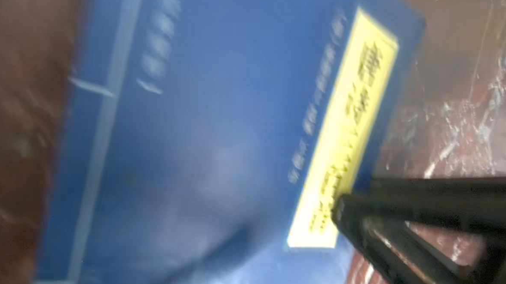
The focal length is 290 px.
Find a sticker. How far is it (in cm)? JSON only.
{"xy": [365, 69], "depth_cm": 13.0}
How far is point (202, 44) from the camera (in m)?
0.088
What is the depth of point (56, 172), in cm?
7.9
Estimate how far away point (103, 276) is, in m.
0.086
